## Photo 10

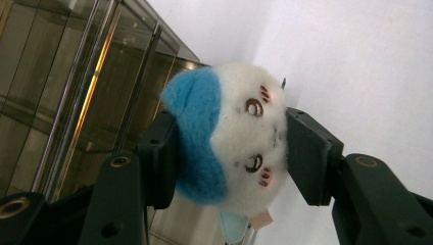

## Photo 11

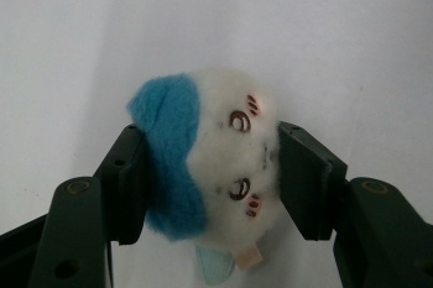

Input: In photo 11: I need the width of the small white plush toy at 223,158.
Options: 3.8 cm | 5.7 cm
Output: 3.8 cm
